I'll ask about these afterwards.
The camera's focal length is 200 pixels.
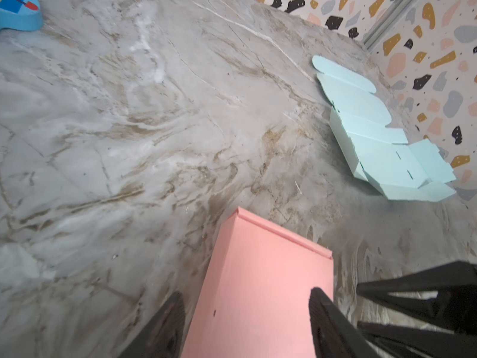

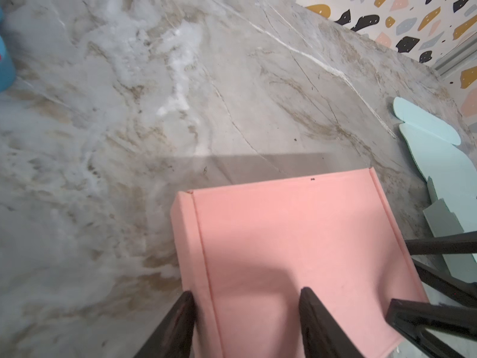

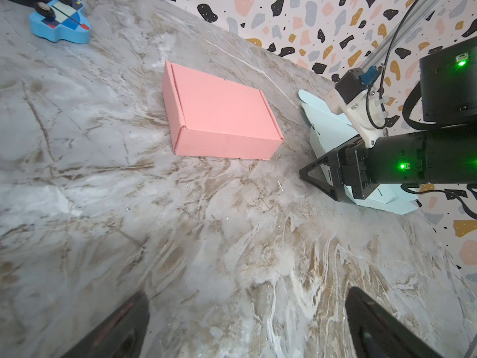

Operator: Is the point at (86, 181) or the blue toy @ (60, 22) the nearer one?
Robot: point at (86, 181)
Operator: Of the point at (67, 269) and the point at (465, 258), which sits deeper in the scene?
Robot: point at (465, 258)
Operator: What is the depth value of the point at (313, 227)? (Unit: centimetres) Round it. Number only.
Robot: 30
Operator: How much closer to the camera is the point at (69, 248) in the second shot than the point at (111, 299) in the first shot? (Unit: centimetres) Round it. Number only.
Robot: 4
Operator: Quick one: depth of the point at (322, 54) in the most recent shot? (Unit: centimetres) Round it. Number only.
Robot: 65
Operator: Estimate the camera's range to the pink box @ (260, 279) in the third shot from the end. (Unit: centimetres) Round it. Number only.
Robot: 15
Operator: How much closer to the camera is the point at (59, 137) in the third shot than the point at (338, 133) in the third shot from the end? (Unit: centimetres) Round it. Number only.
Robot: 10
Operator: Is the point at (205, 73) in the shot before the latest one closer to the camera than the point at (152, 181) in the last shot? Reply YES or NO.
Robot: YES.
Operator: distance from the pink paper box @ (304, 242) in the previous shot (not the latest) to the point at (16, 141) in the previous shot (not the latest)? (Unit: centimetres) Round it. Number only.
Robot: 16
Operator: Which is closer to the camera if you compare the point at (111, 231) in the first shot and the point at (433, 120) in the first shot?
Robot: point at (111, 231) in the first shot
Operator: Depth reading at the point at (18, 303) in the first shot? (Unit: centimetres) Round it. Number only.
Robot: 13
